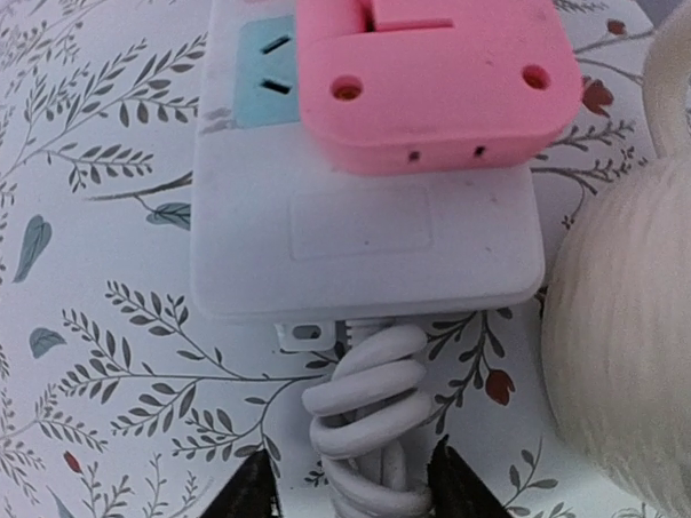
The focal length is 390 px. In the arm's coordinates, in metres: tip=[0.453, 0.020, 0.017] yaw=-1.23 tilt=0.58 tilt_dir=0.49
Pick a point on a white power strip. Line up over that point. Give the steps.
White power strip: at (302, 241)
Where the gripper would land: (351, 466)
Offset right in the image ~ -0.007 m
Offset up in the image ~ 0.055 m
Image right, in the arm's axes = (cos(yaw), sin(yaw)) = (cos(-1.23), sin(-1.23)) = (0.334, -0.942)
Image up, in the arm's axes = (-sin(yaw), cos(yaw)) = (0.942, 0.334)
Move = offset right * image right + offset up * image up = -0.007 * (0.334, -0.942) + 0.055 * (0.942, 0.334) = (0.049, 0.025) m
Goal = tip + move = (0.453, 0.020) + (0.049, 0.025) = (0.502, 0.045) m
Length of the move = sqrt(0.049**2 + 0.025**2) = 0.055 m
Already lined up (within 0.02 m)? 0.055 >= 0.02, so no
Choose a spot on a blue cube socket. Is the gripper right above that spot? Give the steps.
Blue cube socket: at (267, 81)
Where the gripper would land: (351, 466)
Offset right in the image ~ -0.015 m
Offset up in the image ~ 0.095 m
Image right, in the arm's axes = (cos(yaw), sin(yaw)) = (cos(-1.23), sin(-1.23)) = (0.334, -0.942)
Image up, in the arm's axes = (-sin(yaw), cos(yaw)) = (0.942, 0.334)
Move = offset right * image right + offset up * image up = -0.015 * (0.334, -0.942) + 0.095 * (0.942, 0.334) = (0.084, 0.046) m
Goal = tip + move = (0.453, 0.020) + (0.084, 0.046) = (0.537, 0.066) m
Length of the move = sqrt(0.084**2 + 0.046**2) = 0.096 m
Lined up (within 0.02 m)? 0.096 >= 0.02, so no
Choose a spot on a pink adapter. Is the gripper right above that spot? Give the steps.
Pink adapter: at (417, 84)
Where the gripper would land: (351, 466)
Offset right in the image ~ 0.018 m
Offset up in the image ~ 0.081 m
Image right, in the arm's axes = (cos(yaw), sin(yaw)) = (cos(-1.23), sin(-1.23)) = (0.334, -0.942)
Image up, in the arm's axes = (-sin(yaw), cos(yaw)) = (0.942, 0.334)
Move = offset right * image right + offset up * image up = 0.018 * (0.334, -0.942) + 0.081 * (0.942, 0.334) = (0.082, 0.010) m
Goal = tip + move = (0.453, 0.020) + (0.082, 0.010) = (0.535, 0.030) m
Length of the move = sqrt(0.082**2 + 0.010**2) = 0.083 m
Lined up (within 0.02 m)? 0.083 >= 0.02, so no
